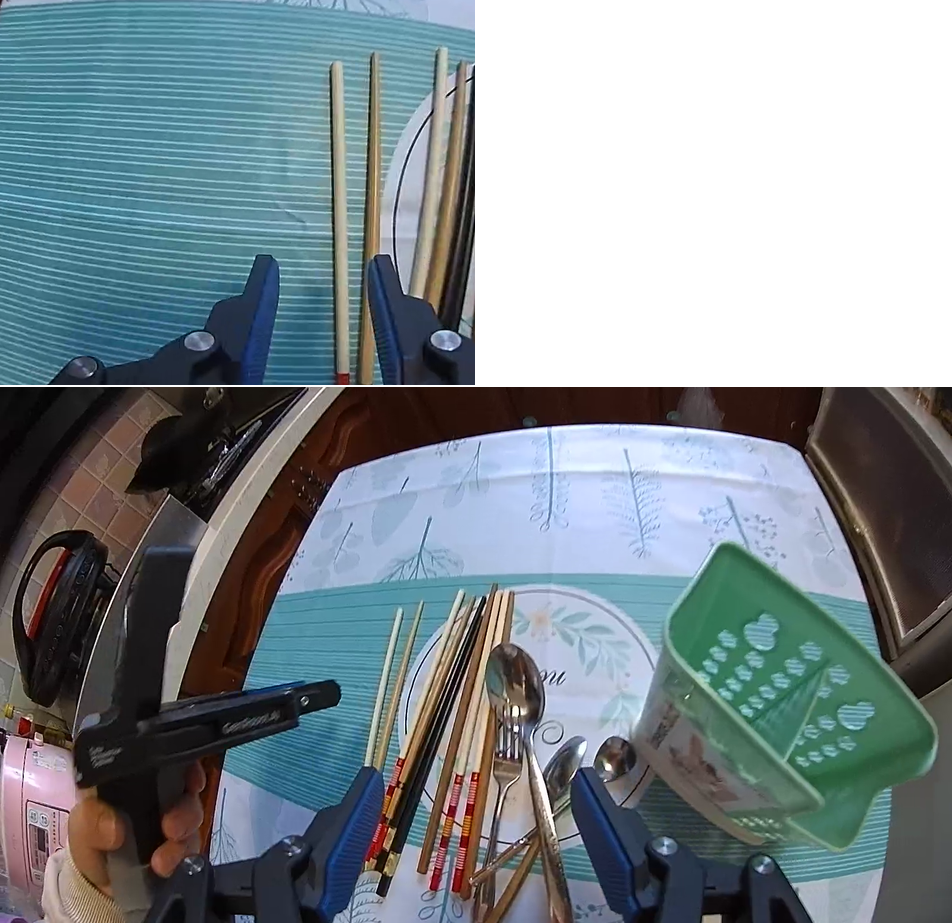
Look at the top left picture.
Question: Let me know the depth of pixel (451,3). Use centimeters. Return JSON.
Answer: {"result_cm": 21.5}

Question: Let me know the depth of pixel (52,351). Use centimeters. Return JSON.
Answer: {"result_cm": 20.5}

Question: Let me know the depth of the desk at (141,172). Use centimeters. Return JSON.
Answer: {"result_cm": 21.5}

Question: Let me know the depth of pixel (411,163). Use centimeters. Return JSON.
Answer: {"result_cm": 20.1}

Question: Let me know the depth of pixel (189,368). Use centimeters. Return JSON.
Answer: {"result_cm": 7.7}

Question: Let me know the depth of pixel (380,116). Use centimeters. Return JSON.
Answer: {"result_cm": 20.4}

